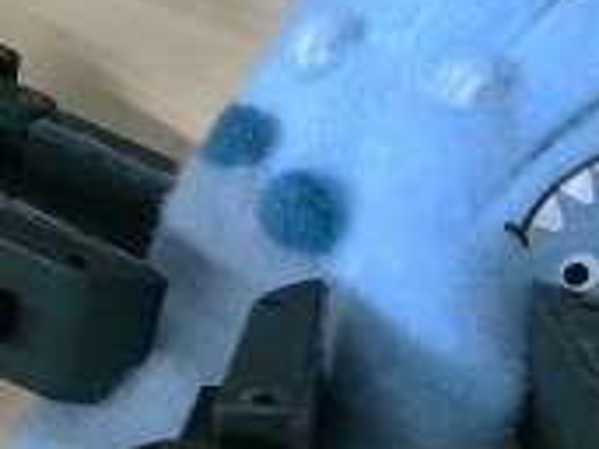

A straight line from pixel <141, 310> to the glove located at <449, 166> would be 5.0 cm long.
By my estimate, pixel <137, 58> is 19.2 cm from the camera.
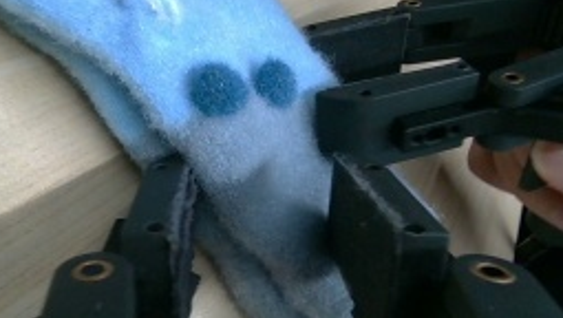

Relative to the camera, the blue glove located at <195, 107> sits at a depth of 8.7 cm.
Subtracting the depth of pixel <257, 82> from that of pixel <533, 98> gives 2.2 cm.
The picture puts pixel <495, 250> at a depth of 26.1 cm.
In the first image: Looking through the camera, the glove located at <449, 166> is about 11.5 cm away.
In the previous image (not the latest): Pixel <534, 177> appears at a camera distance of 11.0 cm.
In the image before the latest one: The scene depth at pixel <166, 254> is 13.0 cm.
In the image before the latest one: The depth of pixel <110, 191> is 14.3 cm.
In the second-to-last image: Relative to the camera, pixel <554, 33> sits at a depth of 11.9 cm.
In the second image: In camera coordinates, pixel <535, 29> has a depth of 16.9 cm.
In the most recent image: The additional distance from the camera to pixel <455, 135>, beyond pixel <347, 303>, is 2.8 cm.
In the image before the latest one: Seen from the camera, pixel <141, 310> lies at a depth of 11.2 cm.
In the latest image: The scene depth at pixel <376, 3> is 24.9 cm.
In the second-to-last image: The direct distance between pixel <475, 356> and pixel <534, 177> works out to 2.9 cm.
